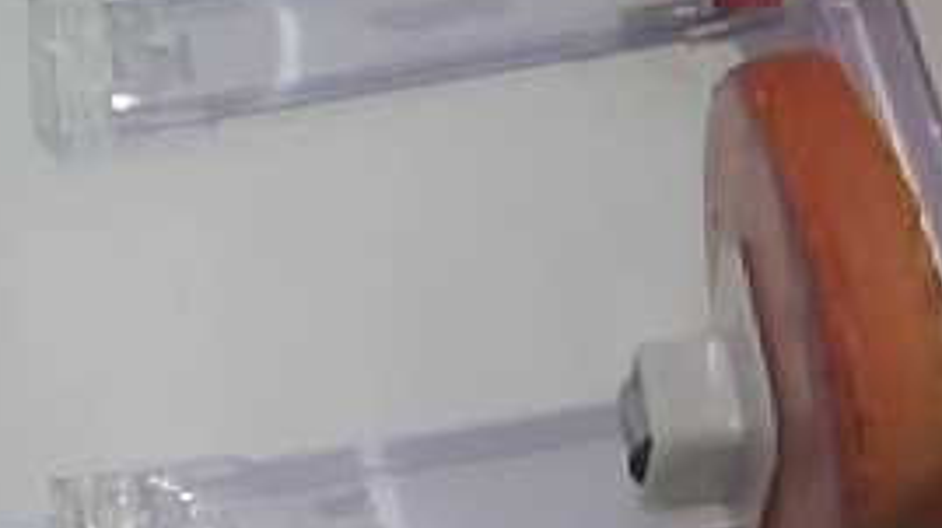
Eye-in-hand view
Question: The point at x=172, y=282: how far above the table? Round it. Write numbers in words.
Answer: zero centimetres

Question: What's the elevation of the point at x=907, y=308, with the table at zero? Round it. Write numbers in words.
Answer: ten centimetres

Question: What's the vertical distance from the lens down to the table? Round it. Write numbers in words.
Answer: thirty-one centimetres

